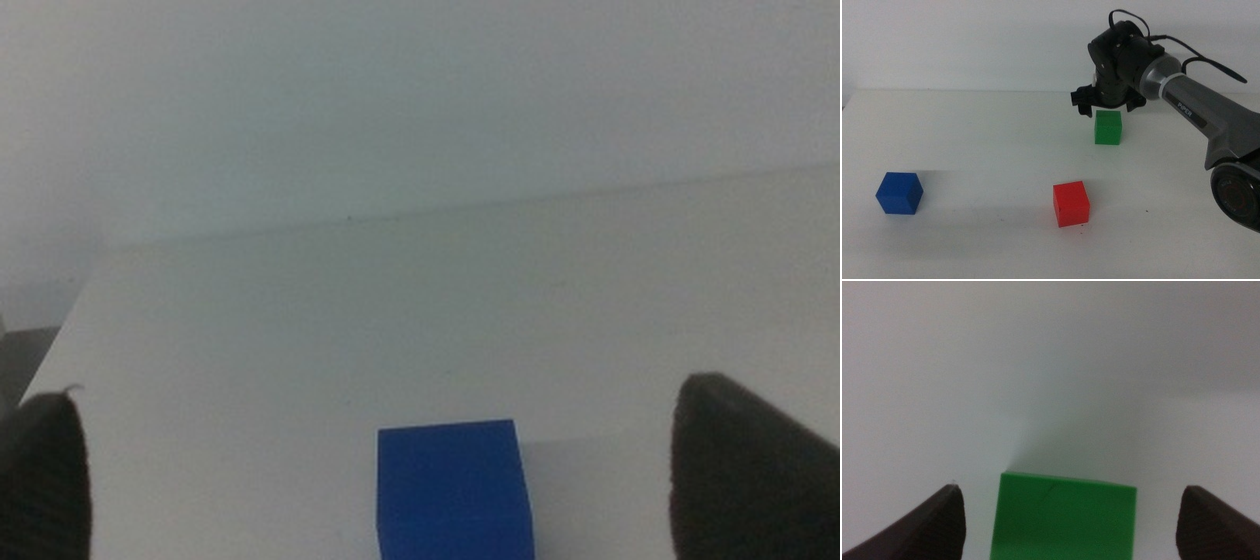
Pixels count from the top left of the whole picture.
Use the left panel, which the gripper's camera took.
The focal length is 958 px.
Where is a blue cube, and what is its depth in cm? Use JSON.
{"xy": [452, 503], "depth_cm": 31.7}
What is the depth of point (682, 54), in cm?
59.5
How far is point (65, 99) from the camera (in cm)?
61.4
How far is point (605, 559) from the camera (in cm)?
35.0
